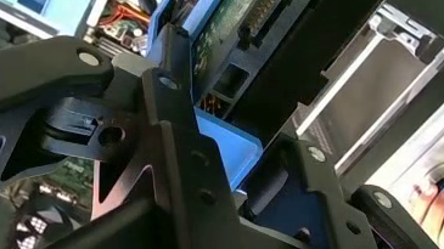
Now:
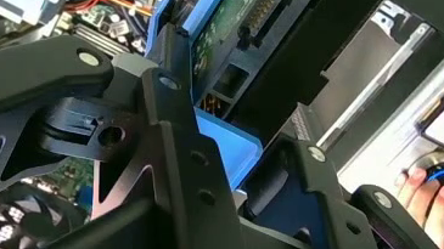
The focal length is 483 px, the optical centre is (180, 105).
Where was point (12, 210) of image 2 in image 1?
[34, 221]
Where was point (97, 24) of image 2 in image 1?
[120, 38]
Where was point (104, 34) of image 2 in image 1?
[126, 48]
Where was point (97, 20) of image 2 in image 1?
[120, 33]
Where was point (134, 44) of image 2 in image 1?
hidden
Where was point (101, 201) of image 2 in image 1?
on the gripper
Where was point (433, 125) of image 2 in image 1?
out of view
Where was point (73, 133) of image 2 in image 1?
on the gripper
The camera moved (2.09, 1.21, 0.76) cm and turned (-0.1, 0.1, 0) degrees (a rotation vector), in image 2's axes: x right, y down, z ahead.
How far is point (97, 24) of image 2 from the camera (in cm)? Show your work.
Match in image 1: (120, 38)
Lens distortion: small
With the camera's turn undone = (120, 38) rotated by (0.1, -0.1, 0) degrees = (119, 37)
Parallax in x = 119 - 97 = 22 px
Pixels from centre = 119 - 180 = -61 px
Depth = (focal length · move right - pixels from centre · move ahead) / parallax = (483 · 2.09 - (-61) · 0.76) / 22 = (1009.47 - (-46.36)) / 22 = 1055.83 / 22 = 48.0 cm
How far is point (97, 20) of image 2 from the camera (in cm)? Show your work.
Match in image 1: (120, 33)
Lens distortion: small
With the camera's turn undone = (120, 33) rotated by (0.1, -0.1, 0) degrees = (119, 32)
Parallax in x = 119 - 97 = 22 px
Pixels from centre = 119 - 180 = -61 px
Depth = (focal length · move right - pixels from centre · move ahead) / parallax = (483 · 2.09 - (-61) · 0.76) / 22 = (1009.47 - (-46.36)) / 22 = 1055.83 / 22 = 48.0 cm
